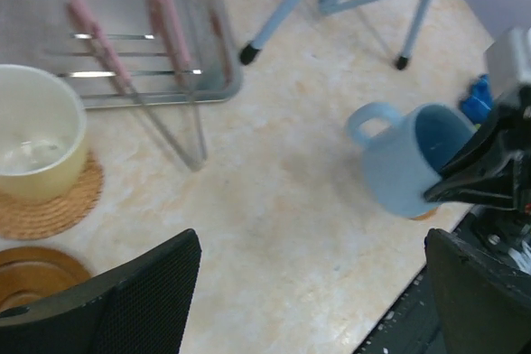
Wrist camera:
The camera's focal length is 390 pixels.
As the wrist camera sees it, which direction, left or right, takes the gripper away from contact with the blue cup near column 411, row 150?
left
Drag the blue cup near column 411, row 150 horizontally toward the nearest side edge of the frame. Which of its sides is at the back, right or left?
left
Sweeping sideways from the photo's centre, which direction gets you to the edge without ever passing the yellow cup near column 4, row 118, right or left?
right
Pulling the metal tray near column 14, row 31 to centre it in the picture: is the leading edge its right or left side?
right
